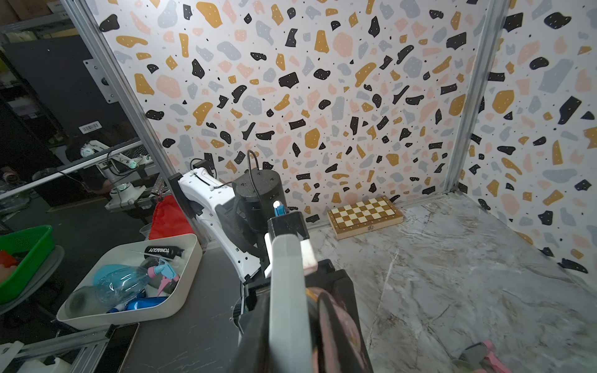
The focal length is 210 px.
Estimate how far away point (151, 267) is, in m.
0.631
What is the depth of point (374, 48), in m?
0.603
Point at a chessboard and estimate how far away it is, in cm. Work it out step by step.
Location: (357, 218)
Endpoints: (332, 225), (396, 208)
Span in pixels = sqrt((396 - 332)**2 + (225 - 208)**2) = 66 px
Physical span ~ 24.3 cm
Distance from the camera = focal length * physical span / span in pixels = 210 * 24.3 / 66 = 77.3 cm
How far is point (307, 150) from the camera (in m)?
0.729
